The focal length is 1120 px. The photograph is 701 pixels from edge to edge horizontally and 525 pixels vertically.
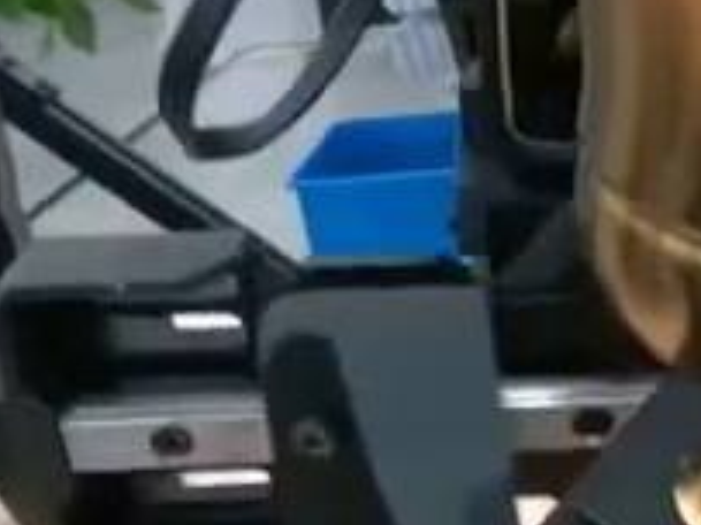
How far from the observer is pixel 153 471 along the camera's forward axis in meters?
0.178

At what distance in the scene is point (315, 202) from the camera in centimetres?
231.5

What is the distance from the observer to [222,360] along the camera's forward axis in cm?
16.9

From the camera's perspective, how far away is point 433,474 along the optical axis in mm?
132

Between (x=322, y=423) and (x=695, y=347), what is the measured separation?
0.082 m

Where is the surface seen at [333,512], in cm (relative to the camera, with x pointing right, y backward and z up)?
(-0.1, -14.7, -3.2)

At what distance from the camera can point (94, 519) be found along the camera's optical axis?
0.587 feet

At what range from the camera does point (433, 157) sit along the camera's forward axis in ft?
8.229

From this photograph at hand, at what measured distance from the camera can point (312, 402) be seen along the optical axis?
0.469 ft

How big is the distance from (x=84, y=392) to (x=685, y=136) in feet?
0.418

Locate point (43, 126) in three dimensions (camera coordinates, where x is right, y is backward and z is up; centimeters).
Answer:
(-15.4, -62.8, 7.2)

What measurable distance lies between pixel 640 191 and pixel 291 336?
82mm

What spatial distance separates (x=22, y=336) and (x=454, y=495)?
67 mm

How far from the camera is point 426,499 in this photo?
131 millimetres

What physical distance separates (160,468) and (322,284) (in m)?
0.039

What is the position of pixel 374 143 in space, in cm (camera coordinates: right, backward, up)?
(6.3, -253.6, 26.7)

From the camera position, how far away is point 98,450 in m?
0.170

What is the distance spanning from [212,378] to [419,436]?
0.149 ft

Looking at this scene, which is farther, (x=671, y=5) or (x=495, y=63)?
(x=495, y=63)
